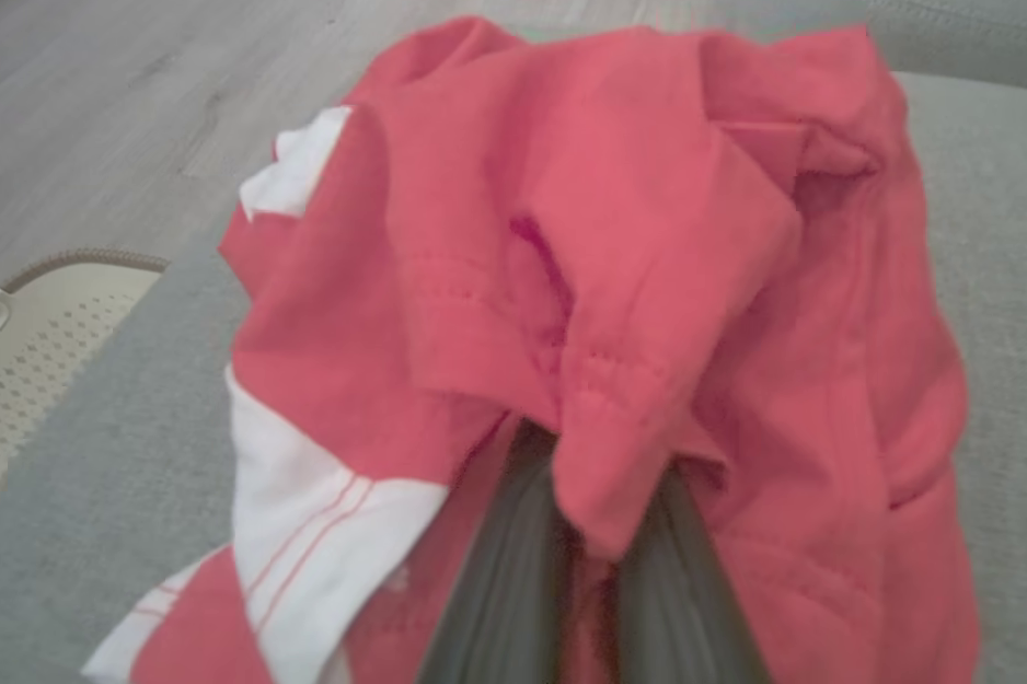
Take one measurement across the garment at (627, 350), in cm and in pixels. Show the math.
True size ≈ 14.4 cm
Endpoints: (232, 350), (957, 350)
Size in the image = 957 - 232 = 725 px
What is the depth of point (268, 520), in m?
0.093
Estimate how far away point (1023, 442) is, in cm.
12.7
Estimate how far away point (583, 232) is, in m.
0.080
